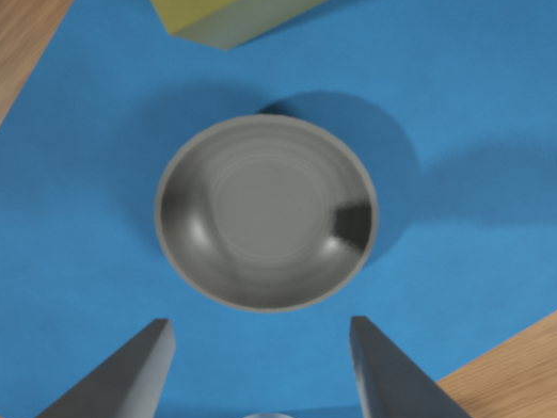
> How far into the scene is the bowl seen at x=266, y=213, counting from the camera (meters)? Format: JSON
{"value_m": 0.163}
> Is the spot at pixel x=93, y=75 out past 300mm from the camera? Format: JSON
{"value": false}
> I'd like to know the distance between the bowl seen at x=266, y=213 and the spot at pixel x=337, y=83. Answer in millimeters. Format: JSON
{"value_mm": 73}
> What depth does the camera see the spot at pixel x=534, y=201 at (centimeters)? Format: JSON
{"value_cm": 16.3}
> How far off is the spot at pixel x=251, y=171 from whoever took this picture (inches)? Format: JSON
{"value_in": 6.0}
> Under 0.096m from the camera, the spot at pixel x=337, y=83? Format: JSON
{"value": false}
